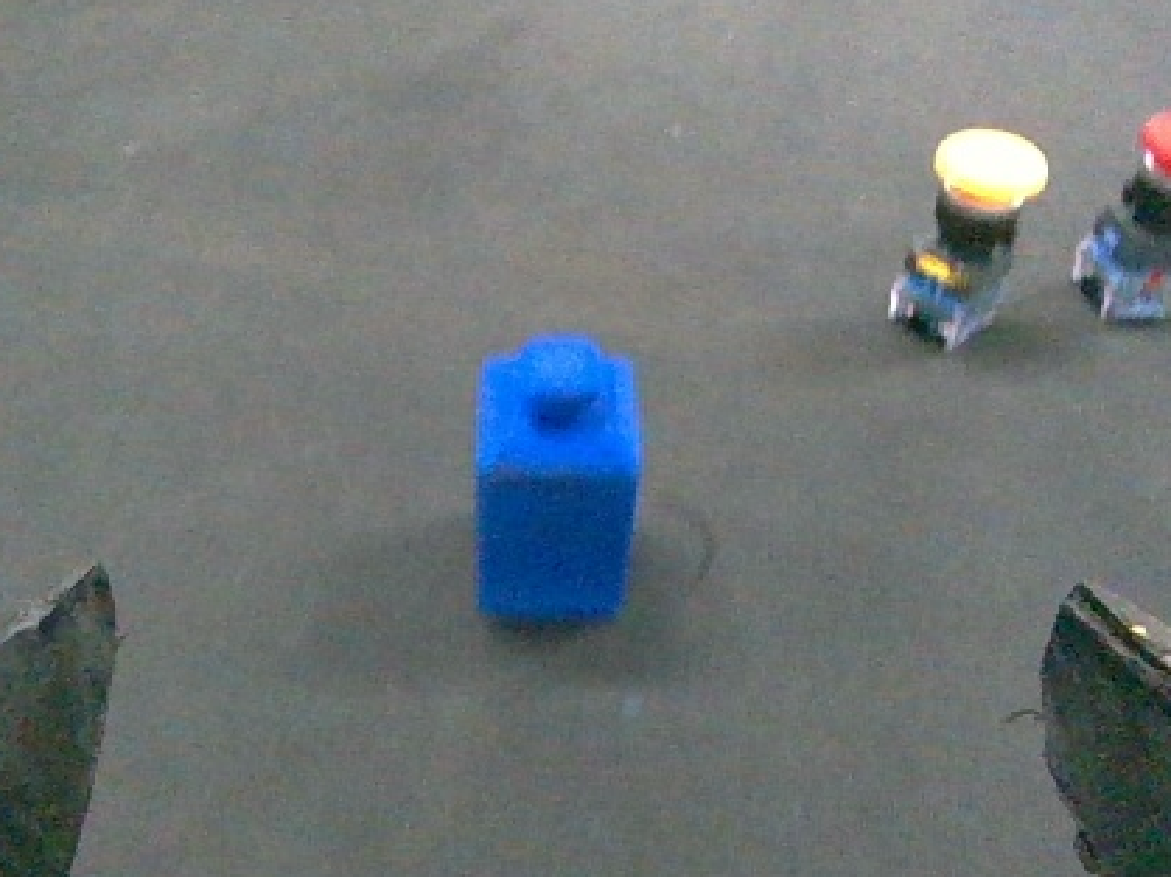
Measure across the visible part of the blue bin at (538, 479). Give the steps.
True size ≈ 4.5 cm
Opposite edges: (477, 479), (637, 479)
Size in the image = 637 - 477 = 160 px
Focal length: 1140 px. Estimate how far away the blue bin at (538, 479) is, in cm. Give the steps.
Distance = focal length * true size / size in the image = 1140 * 4.5 / 160 = 32.1 cm
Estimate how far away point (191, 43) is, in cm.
68.7
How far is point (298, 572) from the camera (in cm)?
38.0
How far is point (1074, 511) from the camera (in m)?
0.394
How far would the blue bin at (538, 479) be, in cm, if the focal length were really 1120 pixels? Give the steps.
Distance = focal length * true size / size in the image = 1120 * 4.5 / 160 = 31.5 cm
